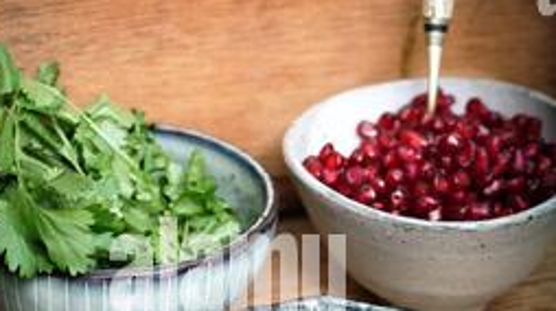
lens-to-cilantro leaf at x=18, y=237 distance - 87.8 cm
